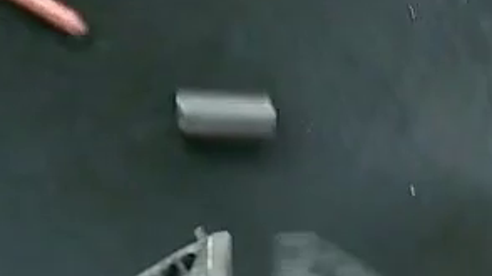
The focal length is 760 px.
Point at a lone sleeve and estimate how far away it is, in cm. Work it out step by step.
Pixel: (226, 114)
Edge pixels: (175, 113), (277, 119)
Apparent size = √((277 - 175)² + (119 - 113)²) = 102 px
Actual size ≈ 3.9 cm
Depth = focal length × actual size / apparent size = 760 × 3.9 / 102 = 29.1 cm
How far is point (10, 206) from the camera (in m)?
0.278
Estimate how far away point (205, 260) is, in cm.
12.3
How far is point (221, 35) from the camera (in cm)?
29.7
